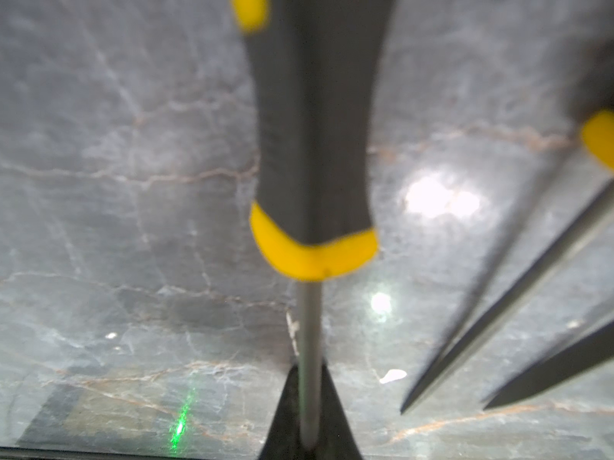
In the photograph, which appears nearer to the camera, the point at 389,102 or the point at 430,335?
the point at 389,102

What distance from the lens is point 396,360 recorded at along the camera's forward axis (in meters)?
0.088

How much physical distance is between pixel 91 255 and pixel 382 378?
99 mm

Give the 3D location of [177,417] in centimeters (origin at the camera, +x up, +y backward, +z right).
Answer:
(-8.8, -12.7, -6.4)

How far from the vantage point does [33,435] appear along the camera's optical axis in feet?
0.499

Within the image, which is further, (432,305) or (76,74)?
(432,305)

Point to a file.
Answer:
(312, 139)

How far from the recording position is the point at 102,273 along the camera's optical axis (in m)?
0.066

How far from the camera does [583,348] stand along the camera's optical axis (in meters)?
0.074

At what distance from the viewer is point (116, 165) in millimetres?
48

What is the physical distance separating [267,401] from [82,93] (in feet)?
0.383

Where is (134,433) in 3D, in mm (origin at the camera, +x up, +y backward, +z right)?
(-109, -145, -99)

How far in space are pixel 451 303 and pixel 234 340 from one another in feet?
0.216

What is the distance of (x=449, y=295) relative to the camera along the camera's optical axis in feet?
0.219

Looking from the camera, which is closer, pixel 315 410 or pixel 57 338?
pixel 315 410

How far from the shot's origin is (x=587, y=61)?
36 mm

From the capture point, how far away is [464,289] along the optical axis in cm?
6.5

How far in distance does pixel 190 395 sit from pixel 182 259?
8.0 centimetres
